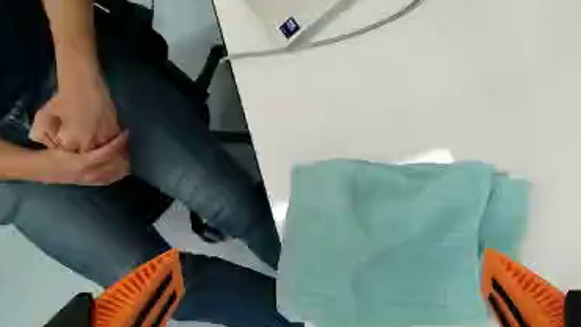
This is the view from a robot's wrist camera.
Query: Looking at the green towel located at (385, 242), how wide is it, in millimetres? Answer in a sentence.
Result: I'd estimate 129 mm.
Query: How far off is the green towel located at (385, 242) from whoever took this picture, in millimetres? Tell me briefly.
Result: Roughly 289 mm.
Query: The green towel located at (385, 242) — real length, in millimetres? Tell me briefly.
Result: Approximately 194 mm.
